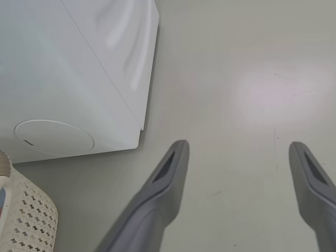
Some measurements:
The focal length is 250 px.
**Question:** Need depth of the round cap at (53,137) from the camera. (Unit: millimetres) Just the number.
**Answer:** 423

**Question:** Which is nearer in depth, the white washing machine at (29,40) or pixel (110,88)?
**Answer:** white washing machine at (29,40)

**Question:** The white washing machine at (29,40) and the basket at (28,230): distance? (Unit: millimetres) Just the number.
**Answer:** 231

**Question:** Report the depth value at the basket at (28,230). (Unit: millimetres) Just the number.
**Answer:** 363

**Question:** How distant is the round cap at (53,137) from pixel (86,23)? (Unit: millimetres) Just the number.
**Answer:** 178

